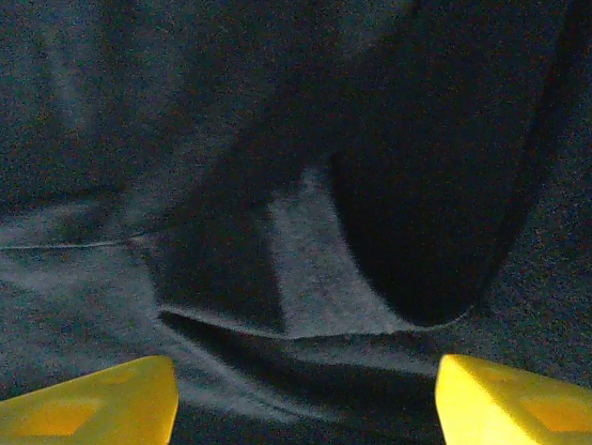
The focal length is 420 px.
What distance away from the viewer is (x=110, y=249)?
0.176 meters

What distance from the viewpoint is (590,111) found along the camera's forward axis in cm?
11.8

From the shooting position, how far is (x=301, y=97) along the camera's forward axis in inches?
5.68

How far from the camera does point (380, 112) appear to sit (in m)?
0.137

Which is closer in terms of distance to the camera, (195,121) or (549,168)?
(549,168)

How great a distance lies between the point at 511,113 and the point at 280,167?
7.5 centimetres

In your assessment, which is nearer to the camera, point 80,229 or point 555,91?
point 555,91

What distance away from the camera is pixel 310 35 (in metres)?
0.141

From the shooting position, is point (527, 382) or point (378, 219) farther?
point (378, 219)

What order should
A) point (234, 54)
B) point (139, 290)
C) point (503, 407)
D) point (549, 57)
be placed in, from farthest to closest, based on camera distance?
point (139, 290), point (234, 54), point (549, 57), point (503, 407)

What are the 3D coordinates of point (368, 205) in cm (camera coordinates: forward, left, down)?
(14.0, -2.4, -0.6)

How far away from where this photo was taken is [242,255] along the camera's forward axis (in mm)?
158

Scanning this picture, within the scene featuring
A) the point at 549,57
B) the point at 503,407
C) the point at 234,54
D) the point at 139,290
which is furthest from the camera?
the point at 139,290

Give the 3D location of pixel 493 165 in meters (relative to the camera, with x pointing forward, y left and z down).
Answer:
(0.127, -0.060, -0.018)

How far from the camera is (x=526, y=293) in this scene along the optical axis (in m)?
0.128

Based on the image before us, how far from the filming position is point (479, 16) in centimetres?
12.4

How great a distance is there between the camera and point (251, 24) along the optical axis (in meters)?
0.148

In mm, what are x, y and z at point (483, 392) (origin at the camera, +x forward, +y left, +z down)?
(71, -32, 29)

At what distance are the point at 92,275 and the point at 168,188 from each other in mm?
56

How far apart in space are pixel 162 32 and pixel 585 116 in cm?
14.6

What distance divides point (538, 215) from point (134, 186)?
146 mm

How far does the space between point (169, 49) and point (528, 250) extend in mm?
144

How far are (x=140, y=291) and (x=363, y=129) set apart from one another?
0.111 meters
